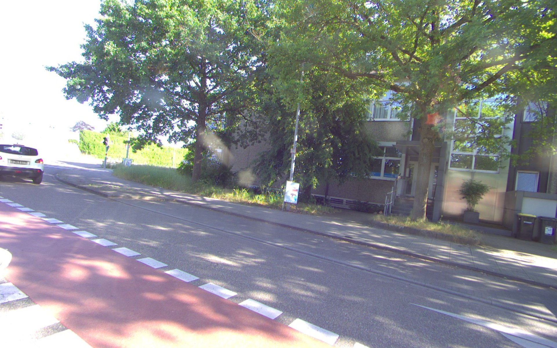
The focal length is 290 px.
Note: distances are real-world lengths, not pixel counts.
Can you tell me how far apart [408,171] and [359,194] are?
3380 mm

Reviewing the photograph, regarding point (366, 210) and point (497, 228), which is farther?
point (366, 210)

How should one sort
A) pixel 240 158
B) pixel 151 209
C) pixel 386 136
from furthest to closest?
pixel 240 158 → pixel 386 136 → pixel 151 209

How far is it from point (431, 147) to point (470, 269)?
16.3ft

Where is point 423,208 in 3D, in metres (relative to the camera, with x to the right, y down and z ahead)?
(5.23, 0.94, 10.38)

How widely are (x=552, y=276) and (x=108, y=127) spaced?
286 ft

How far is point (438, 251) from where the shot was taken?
7775mm

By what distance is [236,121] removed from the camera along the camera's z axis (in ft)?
68.3

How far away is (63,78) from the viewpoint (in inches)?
526

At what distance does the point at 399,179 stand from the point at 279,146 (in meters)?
6.76

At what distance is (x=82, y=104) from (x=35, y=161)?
4091 millimetres

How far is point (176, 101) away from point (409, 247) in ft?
42.8

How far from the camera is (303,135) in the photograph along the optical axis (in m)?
13.4

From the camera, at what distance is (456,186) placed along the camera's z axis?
1650cm

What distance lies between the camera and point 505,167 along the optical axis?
1295cm

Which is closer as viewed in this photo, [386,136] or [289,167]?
[289,167]

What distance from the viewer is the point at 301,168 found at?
14.1 m

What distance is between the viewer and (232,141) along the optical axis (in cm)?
2170

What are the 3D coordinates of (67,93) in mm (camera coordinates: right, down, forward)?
(-9814, -3917, 13211)

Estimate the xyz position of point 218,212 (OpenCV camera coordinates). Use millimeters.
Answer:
(-2256, 1095, 10623)

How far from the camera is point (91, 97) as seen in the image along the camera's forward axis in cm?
1442

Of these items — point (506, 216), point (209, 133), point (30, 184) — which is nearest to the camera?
point (30, 184)

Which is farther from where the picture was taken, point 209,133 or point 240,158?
point 240,158
